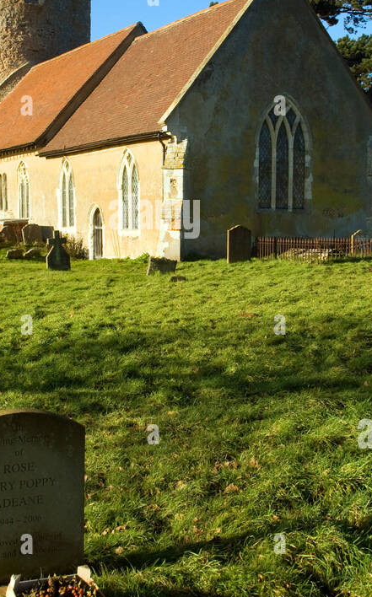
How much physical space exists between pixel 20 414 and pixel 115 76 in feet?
73.0

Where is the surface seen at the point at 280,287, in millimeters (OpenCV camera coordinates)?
(1825, -236, 14145)

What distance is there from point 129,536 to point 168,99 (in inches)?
638

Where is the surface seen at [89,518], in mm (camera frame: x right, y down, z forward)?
(-741, 1677, 5631)

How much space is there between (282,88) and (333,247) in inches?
194

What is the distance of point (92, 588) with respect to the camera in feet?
14.3

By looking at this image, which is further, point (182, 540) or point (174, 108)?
point (174, 108)

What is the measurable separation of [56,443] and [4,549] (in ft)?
2.46

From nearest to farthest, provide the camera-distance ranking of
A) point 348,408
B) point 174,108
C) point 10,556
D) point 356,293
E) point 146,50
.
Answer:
point 10,556 < point 348,408 < point 356,293 < point 174,108 < point 146,50

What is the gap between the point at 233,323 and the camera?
11084 mm

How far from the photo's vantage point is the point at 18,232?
81.6 ft

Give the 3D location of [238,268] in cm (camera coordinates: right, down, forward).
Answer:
(120, -71, 1681)

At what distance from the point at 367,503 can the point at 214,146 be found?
1493 cm

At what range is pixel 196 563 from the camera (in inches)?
190

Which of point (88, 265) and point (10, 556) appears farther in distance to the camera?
point (88, 265)

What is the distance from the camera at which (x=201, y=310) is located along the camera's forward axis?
39.9 ft

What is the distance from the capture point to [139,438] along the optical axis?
701cm

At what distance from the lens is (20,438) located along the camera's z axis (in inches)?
185

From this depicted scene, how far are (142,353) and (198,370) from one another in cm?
106

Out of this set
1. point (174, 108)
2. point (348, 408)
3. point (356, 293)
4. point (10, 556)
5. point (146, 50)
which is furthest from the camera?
point (146, 50)

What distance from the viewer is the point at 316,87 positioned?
68.9 feet

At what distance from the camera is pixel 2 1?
3372 centimetres

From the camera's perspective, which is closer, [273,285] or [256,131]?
[273,285]
